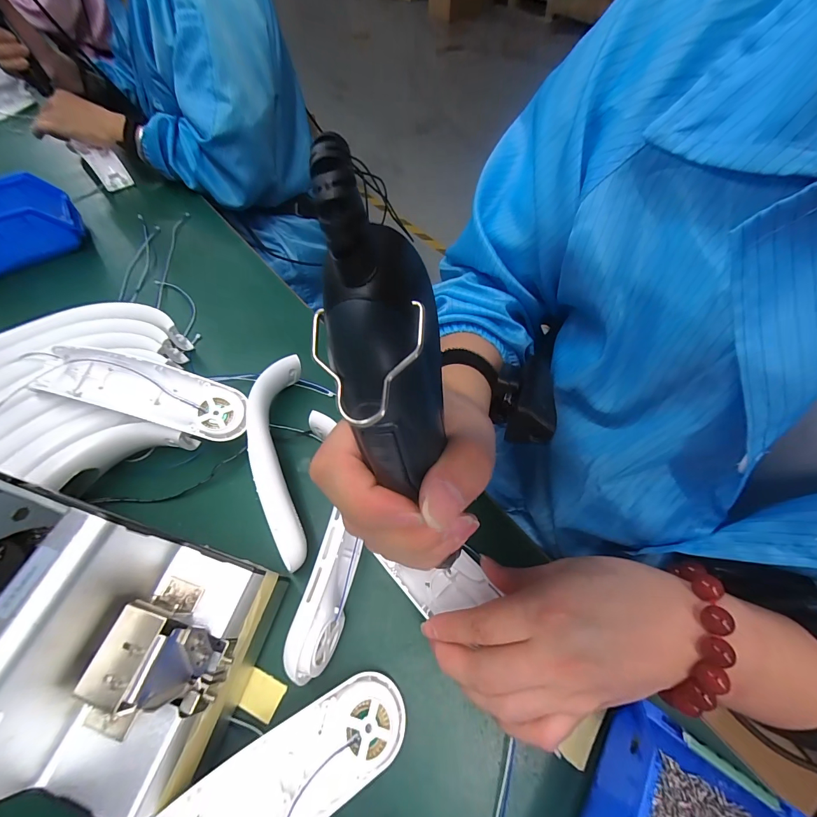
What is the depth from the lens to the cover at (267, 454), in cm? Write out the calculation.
Edges: (284, 357), (292, 573)
Actual size across the view ~ 19.8 cm
Size in the image = sqrt((292 - 284)**2 + (573 - 357)**2) = 216 px
Focal length ~ 360 px
Depth = focal length * actual size / size in the image = 360 * 19.8 / 216 = 33.0 cm
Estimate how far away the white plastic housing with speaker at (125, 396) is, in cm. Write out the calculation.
Edges: (46, 354), (245, 412)
Actual size across the view ~ 18.6 cm
Size in the image = sqrt((245 - 46)**2 + (412 - 354)**2) = 207 px
Depth = focal length * actual size / size in the image = 360 * 18.6 / 207 = 32.3 cm
